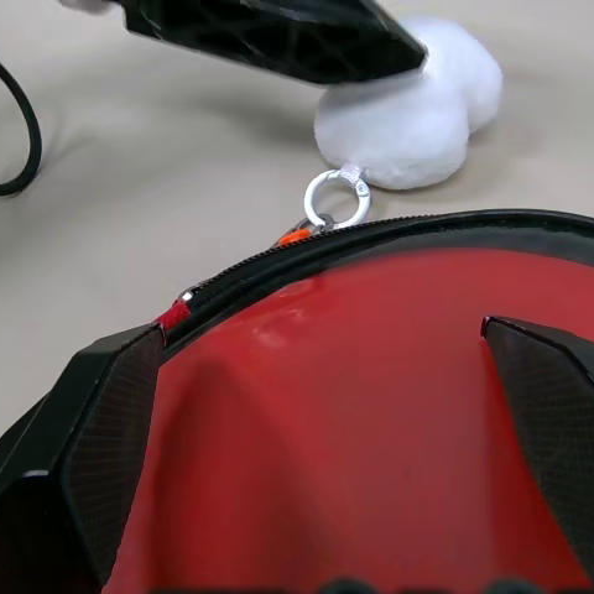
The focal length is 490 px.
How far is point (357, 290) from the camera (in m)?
0.121
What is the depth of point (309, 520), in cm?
9.1
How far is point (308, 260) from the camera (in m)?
0.126
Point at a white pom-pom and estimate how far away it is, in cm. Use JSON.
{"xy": [405, 126], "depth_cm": 16.2}
